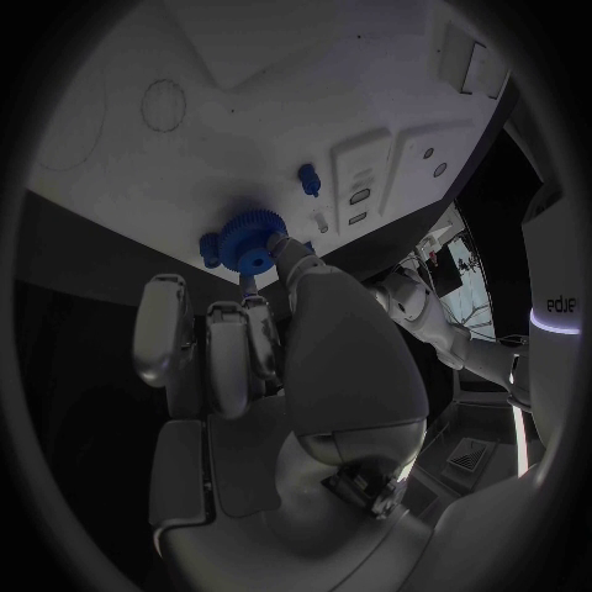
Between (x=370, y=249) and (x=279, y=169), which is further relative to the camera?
(x=370, y=249)

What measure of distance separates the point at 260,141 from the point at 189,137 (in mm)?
42

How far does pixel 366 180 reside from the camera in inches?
5.16

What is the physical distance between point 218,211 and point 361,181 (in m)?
0.125

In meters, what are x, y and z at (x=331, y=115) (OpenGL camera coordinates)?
(0.025, 0.091, -0.080)

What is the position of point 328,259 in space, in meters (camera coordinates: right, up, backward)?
(0.064, 0.049, -0.281)

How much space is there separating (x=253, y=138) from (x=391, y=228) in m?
0.274

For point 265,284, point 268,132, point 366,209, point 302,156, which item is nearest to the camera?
point 268,132

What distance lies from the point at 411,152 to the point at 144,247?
0.796 feet

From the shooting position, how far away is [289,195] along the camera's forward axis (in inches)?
5.15

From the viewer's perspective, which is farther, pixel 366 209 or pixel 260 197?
pixel 366 209

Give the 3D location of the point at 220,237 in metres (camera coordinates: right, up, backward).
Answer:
(-0.058, 0.038, -0.125)

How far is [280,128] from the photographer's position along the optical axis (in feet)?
0.263

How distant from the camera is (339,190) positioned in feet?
0.439

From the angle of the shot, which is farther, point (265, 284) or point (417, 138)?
point (265, 284)

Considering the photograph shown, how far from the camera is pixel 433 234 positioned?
113.0cm

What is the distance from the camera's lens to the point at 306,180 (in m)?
0.110

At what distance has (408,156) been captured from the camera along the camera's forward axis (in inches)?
4.37

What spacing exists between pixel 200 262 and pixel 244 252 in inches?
2.35

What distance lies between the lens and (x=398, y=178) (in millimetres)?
137

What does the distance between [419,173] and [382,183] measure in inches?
2.10

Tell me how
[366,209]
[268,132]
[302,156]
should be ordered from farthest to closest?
[366,209]
[302,156]
[268,132]

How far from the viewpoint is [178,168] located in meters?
0.073
